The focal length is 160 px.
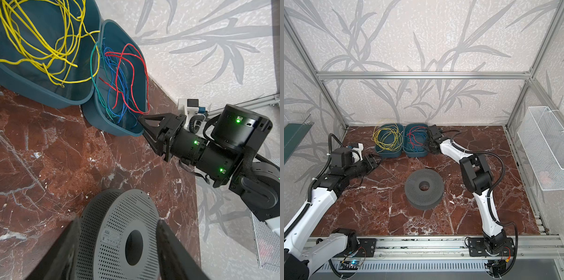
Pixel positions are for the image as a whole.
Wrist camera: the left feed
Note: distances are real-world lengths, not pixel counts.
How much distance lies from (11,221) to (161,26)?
0.561m

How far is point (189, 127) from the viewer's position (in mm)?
356

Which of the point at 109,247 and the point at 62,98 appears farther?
the point at 109,247

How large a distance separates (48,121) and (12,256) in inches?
7.75

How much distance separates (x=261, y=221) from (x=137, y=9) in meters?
0.517

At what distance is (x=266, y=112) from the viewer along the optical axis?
79.5 cm

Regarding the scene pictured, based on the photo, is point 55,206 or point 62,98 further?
point 55,206

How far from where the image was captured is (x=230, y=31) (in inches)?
19.98

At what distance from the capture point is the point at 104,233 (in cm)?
25.2

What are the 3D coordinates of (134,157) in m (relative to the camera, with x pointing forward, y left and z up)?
(0.453, 0.019, -0.045)

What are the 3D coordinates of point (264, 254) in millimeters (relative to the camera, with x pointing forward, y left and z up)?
(601, -413, -363)

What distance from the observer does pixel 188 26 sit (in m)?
0.485

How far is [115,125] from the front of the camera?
31.1cm

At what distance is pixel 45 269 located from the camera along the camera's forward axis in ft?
0.182

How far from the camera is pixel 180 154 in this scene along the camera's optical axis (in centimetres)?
33.3

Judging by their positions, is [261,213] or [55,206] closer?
[55,206]

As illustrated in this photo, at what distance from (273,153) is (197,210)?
15.15 inches
